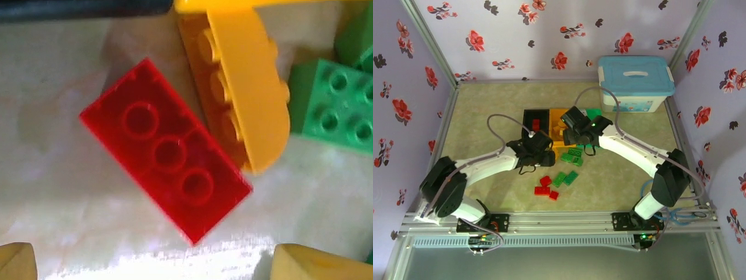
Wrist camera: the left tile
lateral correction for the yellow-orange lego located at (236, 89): right
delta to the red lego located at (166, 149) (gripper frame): right 0.5 centimeters, up 0.1 centimeters, forward 4.2 centimeters
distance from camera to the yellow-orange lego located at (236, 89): 12.3 centimeters
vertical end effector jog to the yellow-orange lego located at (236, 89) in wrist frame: up 2.3 centimeters
